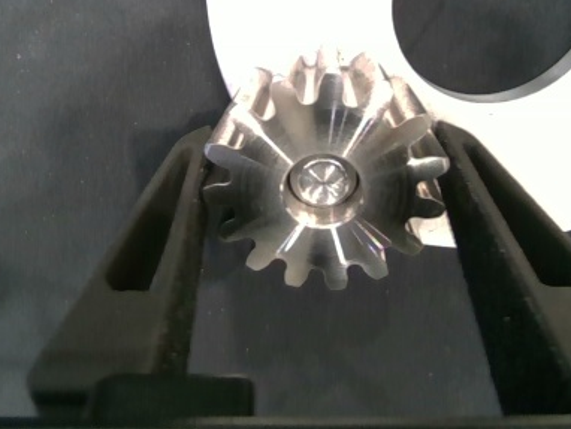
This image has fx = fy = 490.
Q: Estimate how far from the lens the larger gear is. Use cm.
A: 10.0 cm
Q: How wide does the larger gear measure, in cm?
A: 4.7 cm
